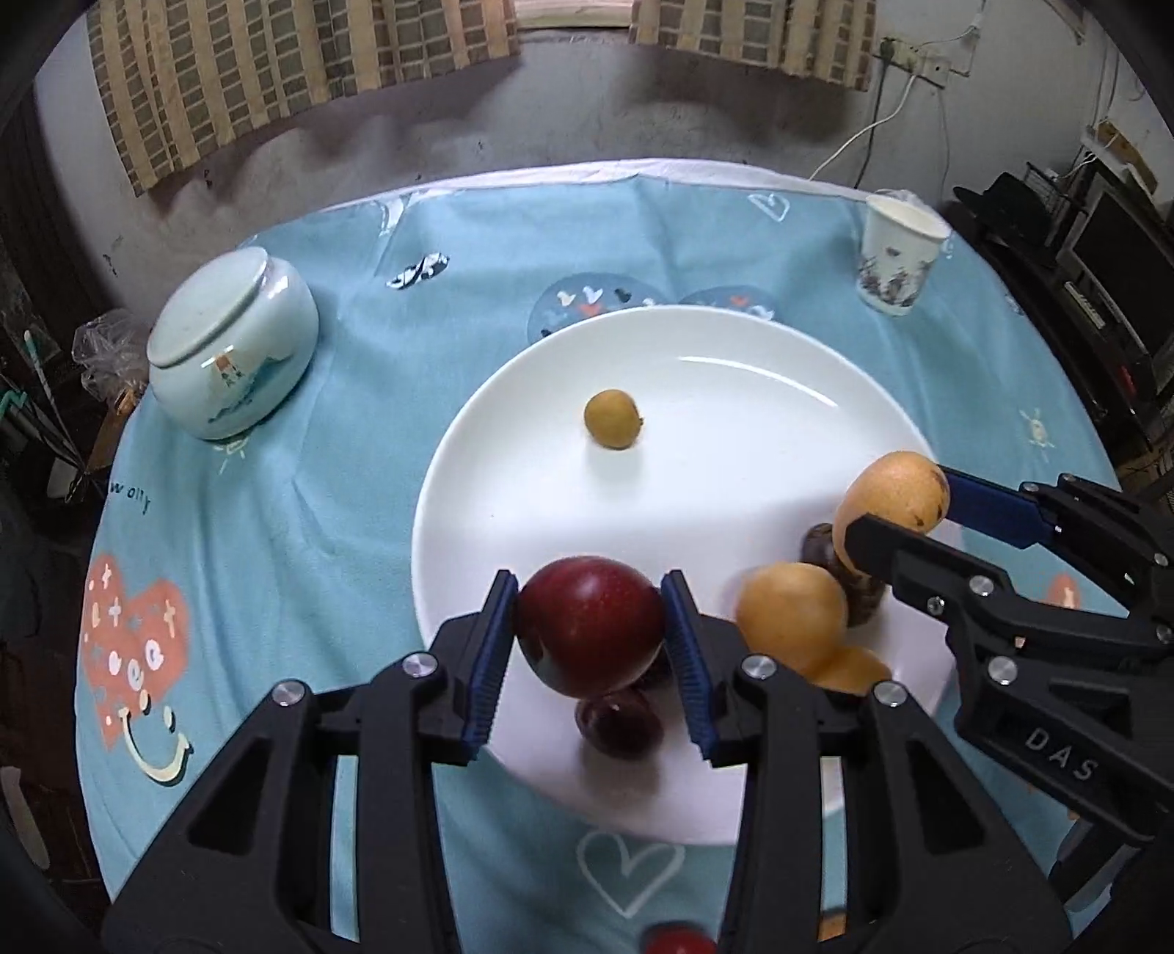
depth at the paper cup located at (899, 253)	9.6 inches.
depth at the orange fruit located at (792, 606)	5.7 inches.
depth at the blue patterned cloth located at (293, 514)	8.1 inches.
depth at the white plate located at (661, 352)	9.4 inches.
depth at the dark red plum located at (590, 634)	4.0 inches.
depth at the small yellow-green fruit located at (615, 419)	8.3 inches.
